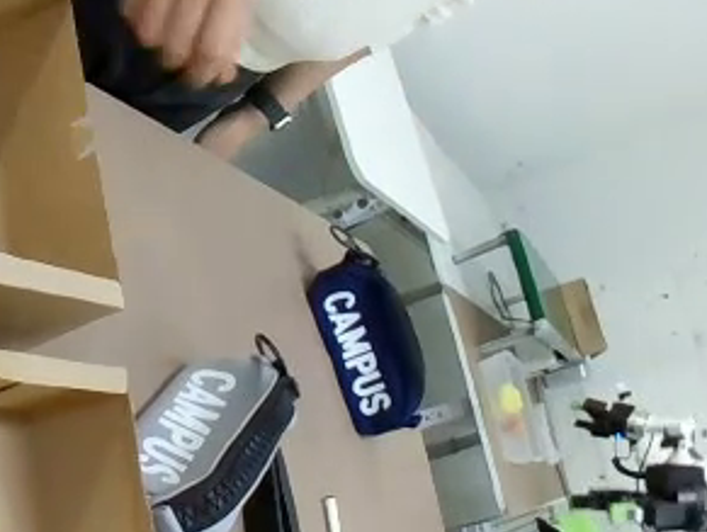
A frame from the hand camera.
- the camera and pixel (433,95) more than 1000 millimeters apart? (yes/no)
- yes
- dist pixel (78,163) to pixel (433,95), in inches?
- Around 100.8 inches.
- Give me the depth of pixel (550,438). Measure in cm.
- It's 279.9 centimeters away.
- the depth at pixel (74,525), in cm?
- That's 48.0 centimeters.
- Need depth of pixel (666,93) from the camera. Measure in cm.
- Roughly 324.5 centimeters.
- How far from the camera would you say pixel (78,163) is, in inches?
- 20.9 inches or so.
